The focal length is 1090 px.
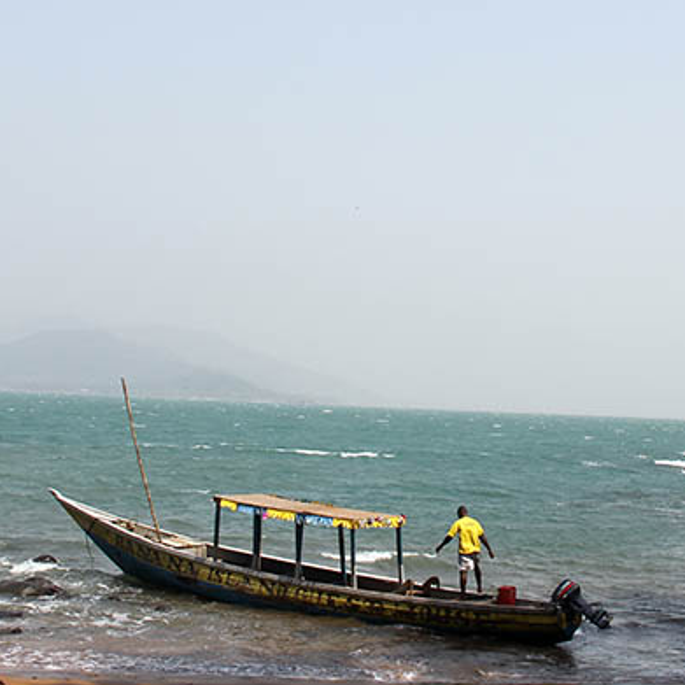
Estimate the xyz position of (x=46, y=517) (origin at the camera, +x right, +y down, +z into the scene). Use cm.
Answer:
(-1043, 618, 3857)

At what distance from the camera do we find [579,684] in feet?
60.3

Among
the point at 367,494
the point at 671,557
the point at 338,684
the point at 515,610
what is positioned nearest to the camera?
the point at 338,684

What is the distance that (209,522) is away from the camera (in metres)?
39.0

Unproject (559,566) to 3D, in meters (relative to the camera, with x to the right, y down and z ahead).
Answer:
(6.30, 6.51, 31.80)

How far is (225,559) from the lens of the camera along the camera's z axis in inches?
1047

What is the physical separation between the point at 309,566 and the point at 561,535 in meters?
16.6

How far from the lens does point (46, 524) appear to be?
36.8 metres

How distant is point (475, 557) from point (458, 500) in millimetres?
28966

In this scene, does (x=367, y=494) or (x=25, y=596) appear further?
(x=367, y=494)

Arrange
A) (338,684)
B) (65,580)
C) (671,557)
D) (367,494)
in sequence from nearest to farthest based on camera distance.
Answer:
(338,684) < (65,580) < (671,557) < (367,494)

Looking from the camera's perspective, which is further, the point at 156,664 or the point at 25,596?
the point at 25,596

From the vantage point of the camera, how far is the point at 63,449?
76.3 m

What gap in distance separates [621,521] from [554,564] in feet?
44.5

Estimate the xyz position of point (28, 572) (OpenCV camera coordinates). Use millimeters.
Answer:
(-7851, 5756, 27445)

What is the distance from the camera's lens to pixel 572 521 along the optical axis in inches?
1722

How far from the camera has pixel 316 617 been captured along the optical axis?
2324cm

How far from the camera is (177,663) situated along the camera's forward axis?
19.0m

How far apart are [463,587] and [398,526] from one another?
1953 millimetres

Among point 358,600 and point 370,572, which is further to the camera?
point 370,572

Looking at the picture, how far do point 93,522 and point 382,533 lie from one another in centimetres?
1348

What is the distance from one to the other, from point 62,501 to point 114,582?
9.61 ft

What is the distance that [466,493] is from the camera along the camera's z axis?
180 feet
